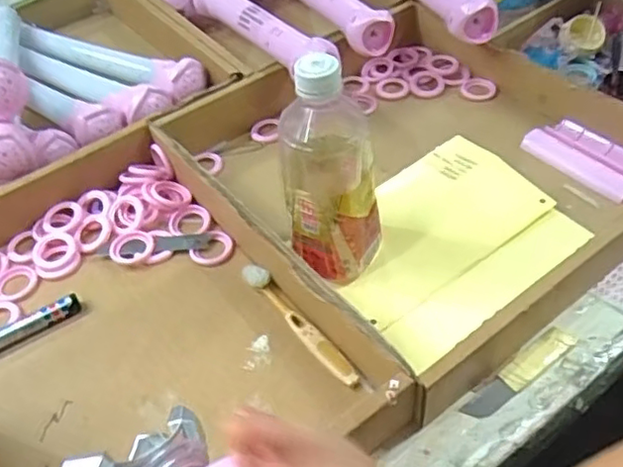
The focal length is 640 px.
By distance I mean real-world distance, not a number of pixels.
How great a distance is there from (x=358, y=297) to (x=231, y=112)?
257 millimetres

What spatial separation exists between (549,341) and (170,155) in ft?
1.20

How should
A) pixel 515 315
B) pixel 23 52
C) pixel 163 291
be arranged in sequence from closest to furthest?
1. pixel 515 315
2. pixel 163 291
3. pixel 23 52

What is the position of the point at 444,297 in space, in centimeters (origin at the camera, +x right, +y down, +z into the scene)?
(10.6, 5.1, 50.6)

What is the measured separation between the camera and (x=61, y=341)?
506 mm

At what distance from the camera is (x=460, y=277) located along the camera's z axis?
516mm

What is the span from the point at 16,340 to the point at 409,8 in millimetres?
533

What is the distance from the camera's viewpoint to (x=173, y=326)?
50.6 cm

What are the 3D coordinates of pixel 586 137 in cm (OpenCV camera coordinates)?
(26.4, -9.3, 60.1)

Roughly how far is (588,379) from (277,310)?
0.24 metres

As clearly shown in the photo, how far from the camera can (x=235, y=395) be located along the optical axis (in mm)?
459

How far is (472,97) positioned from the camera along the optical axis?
0.68 m

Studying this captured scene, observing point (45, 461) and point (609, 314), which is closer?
point (45, 461)

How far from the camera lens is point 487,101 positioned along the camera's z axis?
67.9cm

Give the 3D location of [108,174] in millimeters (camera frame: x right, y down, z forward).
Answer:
(-192, -56, 609)

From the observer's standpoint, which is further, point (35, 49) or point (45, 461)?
point (35, 49)

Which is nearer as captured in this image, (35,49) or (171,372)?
(171,372)

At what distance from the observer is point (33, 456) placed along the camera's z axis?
44.4 cm

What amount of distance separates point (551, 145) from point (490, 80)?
120 millimetres

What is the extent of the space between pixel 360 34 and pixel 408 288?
273mm

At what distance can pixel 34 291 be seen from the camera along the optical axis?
543 mm

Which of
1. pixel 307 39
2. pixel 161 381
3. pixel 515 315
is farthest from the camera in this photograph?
pixel 307 39

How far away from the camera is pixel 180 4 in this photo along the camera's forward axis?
77.8cm
